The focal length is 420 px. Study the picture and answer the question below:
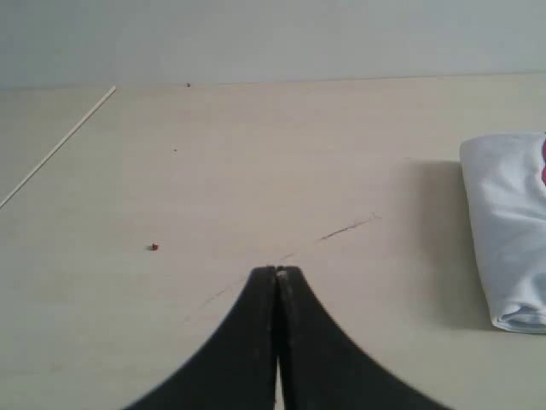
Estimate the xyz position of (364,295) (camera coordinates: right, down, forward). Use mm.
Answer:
(71, 84, 322)

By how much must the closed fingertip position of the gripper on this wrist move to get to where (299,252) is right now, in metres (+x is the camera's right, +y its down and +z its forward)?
(0.023, 0.026, 0.246)

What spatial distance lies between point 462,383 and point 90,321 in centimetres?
26.6

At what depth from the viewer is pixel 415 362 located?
276mm

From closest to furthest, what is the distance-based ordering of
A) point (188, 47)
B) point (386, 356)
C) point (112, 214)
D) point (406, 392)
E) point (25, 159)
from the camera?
point (406, 392)
point (386, 356)
point (112, 214)
point (25, 159)
point (188, 47)

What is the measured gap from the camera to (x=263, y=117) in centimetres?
57.8

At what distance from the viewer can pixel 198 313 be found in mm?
323

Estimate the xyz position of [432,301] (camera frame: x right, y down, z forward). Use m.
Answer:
(0.119, 0.085, 0.312)

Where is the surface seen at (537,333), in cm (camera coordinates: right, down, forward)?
(17.9, 9.9, 28.6)

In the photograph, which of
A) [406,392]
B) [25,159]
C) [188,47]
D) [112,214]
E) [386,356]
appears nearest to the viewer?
[406,392]

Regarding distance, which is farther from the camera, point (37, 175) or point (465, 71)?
point (465, 71)

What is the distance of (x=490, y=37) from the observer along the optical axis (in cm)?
60.1

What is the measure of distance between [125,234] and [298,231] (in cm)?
16.6

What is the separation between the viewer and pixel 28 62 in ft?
2.267

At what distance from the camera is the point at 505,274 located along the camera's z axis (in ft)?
0.964

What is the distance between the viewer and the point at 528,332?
0.287 m

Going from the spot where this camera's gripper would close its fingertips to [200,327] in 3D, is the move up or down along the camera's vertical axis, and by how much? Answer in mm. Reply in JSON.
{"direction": "down", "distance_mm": 73}

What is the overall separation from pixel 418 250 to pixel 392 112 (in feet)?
0.846

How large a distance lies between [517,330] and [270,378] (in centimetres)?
28.4

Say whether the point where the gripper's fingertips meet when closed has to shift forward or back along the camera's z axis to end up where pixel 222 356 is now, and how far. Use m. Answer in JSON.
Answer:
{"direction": "back", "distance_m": 0.046}

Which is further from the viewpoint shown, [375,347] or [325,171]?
[325,171]

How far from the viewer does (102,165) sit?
0.511 meters

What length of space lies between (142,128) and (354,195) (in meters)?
0.319

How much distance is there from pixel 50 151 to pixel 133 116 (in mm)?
121

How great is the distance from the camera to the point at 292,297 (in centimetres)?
9.6

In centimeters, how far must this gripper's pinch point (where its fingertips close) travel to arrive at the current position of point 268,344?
4.1

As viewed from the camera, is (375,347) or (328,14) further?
(328,14)
